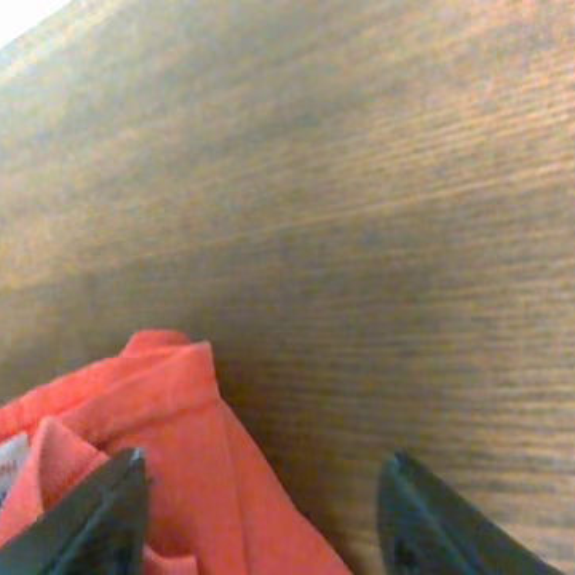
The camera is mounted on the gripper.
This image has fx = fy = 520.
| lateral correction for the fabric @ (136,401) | left |
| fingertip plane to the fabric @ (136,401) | 3.7 cm |
